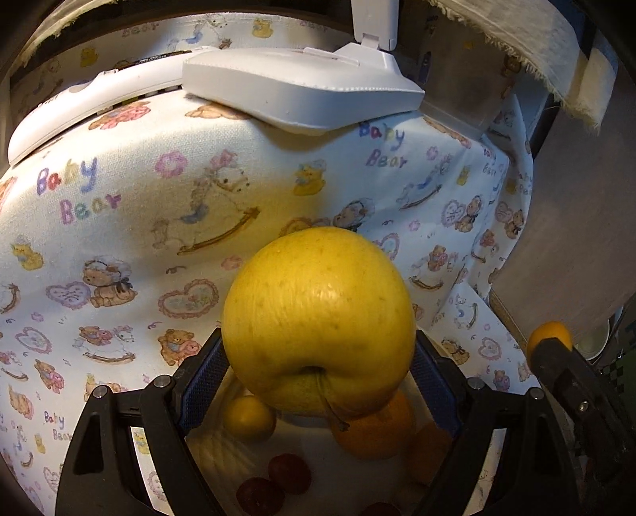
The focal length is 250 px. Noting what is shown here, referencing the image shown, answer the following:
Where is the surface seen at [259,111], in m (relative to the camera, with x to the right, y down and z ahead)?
(-0.018, -0.048, 0.064)

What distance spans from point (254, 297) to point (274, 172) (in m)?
0.047

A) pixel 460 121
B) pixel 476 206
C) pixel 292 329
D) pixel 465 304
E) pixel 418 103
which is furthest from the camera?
pixel 465 304

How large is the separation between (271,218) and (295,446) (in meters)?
0.135

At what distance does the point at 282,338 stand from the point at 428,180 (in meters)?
0.130

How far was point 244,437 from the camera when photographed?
108 millimetres

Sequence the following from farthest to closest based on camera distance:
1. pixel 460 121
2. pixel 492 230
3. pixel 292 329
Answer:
pixel 492 230
pixel 460 121
pixel 292 329

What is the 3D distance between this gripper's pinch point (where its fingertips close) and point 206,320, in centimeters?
6.9

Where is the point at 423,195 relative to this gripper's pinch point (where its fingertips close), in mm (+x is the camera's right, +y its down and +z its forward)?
(73, -82, 20)

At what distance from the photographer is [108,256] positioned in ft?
0.241

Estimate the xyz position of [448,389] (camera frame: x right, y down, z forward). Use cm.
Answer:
(4.5, 4.2, 6.6)

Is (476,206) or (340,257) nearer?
(340,257)

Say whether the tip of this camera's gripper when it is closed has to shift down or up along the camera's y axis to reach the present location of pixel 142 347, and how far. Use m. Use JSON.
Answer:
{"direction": "down", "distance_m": 0.020}

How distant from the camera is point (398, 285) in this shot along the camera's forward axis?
87 millimetres

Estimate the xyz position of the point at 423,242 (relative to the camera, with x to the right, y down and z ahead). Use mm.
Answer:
(85, -18, 181)

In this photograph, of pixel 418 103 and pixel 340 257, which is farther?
pixel 418 103

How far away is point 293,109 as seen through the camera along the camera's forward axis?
2.38 inches

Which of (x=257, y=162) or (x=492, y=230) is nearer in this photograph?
(x=257, y=162)

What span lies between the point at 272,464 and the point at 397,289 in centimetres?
11.6

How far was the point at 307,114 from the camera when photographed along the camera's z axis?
62mm

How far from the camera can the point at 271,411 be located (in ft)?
0.393

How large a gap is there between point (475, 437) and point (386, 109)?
0.128 meters

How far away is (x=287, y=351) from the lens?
0.248 feet

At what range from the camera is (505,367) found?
19.6 cm

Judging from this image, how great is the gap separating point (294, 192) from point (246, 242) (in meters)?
0.033

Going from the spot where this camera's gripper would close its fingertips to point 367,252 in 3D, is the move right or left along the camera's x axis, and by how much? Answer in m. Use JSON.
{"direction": "right", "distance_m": 0.019}

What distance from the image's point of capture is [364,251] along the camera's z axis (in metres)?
0.089
